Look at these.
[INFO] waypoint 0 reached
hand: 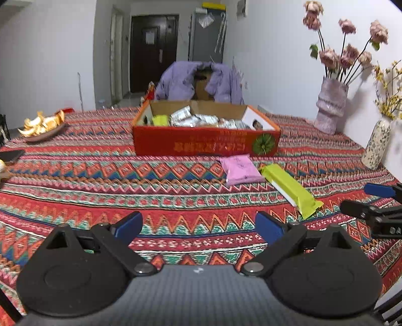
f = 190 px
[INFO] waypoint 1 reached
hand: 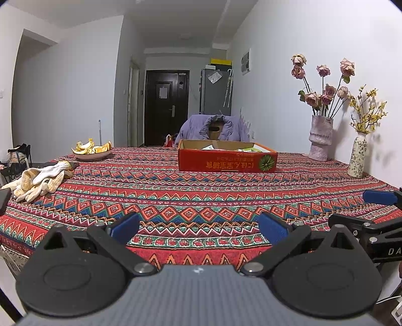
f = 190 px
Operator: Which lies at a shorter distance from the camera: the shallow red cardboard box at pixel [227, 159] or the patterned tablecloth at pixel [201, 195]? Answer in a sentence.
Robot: Measured from the camera, the closer of the shallow red cardboard box at pixel [227, 159] and the patterned tablecloth at pixel [201, 195] is the patterned tablecloth.
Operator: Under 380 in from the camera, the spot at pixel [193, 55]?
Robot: Yes
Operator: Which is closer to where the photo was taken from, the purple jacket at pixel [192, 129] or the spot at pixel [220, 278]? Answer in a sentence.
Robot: Out of the purple jacket at pixel [192, 129] and the spot at pixel [220, 278], closest to the camera is the spot at pixel [220, 278].
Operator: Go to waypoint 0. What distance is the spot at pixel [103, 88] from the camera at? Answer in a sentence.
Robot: The estimated depth of the spot at pixel [103, 88] from the camera is 104.7 in.
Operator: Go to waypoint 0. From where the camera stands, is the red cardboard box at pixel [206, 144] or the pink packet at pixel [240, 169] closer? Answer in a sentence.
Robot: Checking the red cardboard box at pixel [206, 144] against the pink packet at pixel [240, 169], the one with less depth is the pink packet.
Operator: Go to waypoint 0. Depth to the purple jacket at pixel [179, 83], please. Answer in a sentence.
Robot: The purple jacket at pixel [179, 83] sits 47.4 in from the camera.
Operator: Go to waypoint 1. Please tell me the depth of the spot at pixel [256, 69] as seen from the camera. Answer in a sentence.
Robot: Looking through the camera, the spot at pixel [256, 69] is about 79.1 in away.
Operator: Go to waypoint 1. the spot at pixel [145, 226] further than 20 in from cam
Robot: No
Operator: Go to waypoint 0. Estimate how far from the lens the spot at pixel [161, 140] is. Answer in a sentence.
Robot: The spot at pixel [161, 140] appears at a camera distance of 14.7 in.
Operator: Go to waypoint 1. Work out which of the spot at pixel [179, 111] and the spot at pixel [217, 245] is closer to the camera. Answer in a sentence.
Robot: Comparing the spot at pixel [179, 111] and the spot at pixel [217, 245], the smaller distance from the camera belongs to the spot at pixel [217, 245].
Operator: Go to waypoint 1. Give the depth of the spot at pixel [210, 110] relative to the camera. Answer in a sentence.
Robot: Seen from the camera, the spot at pixel [210, 110] lies at a depth of 127.8 in.
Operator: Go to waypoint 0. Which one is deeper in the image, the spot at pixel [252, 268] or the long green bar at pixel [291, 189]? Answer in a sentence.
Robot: Comparing the spot at pixel [252, 268] and the long green bar at pixel [291, 189], the more distant object is the long green bar at pixel [291, 189].
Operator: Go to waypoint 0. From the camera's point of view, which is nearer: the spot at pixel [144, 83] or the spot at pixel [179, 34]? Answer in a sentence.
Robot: Weighing the spot at pixel [144, 83] against the spot at pixel [179, 34] for camera distance, the nearer is the spot at pixel [179, 34].
